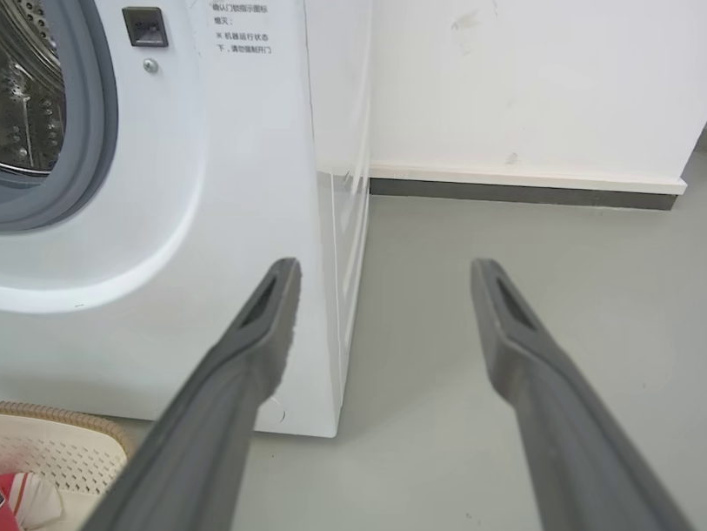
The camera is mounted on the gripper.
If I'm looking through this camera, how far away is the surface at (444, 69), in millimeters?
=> 796 mm
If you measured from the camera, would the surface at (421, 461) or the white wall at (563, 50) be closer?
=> the surface at (421, 461)
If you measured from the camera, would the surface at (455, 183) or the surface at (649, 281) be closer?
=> the surface at (649, 281)
